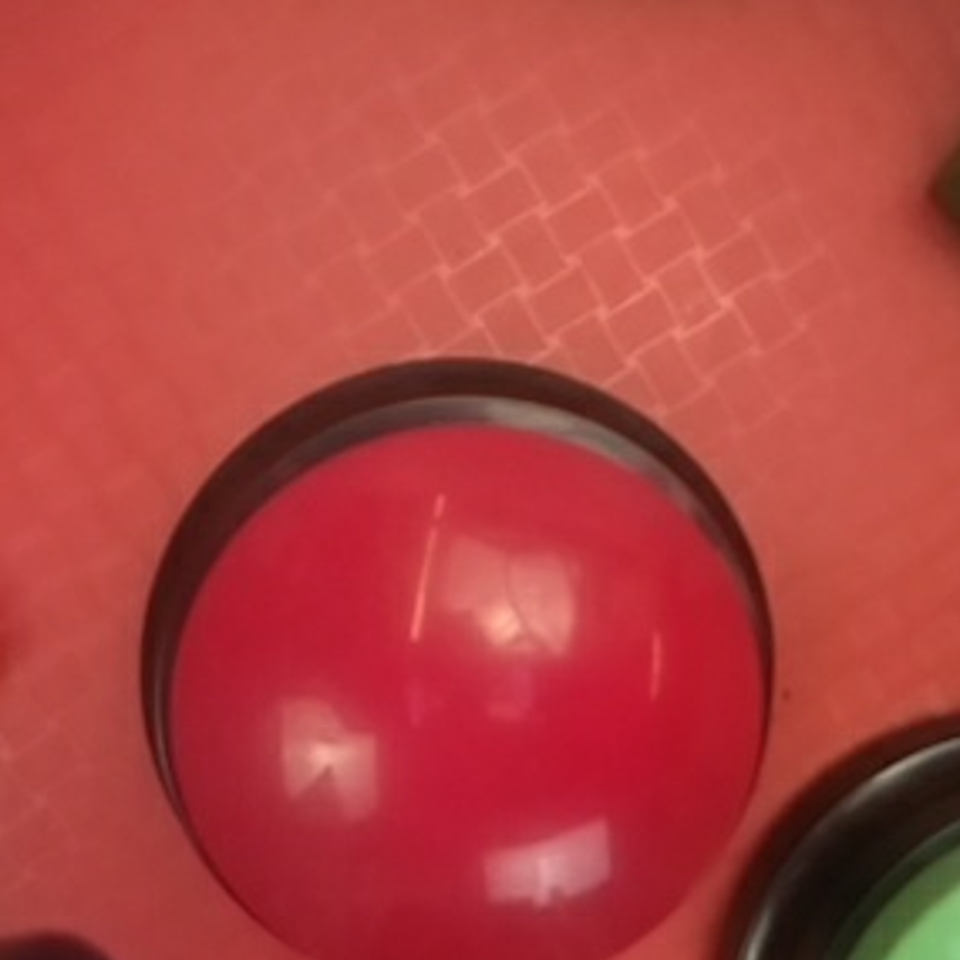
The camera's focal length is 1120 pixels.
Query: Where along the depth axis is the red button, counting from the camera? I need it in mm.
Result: Depth: 126 mm.
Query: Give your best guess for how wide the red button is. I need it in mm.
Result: Something like 69 mm.
